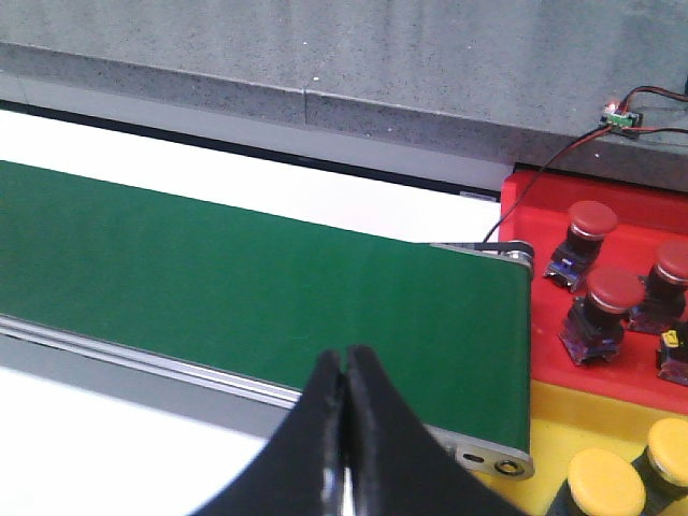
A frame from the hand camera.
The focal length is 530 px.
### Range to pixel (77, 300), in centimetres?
36.1 centimetres

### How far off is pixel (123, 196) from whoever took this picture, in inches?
17.5 inches

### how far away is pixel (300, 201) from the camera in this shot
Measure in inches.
22.0 inches

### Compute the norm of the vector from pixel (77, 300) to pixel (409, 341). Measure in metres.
0.225 metres

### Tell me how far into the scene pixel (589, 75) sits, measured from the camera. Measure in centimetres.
57.8 centimetres

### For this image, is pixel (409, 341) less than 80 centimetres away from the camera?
yes

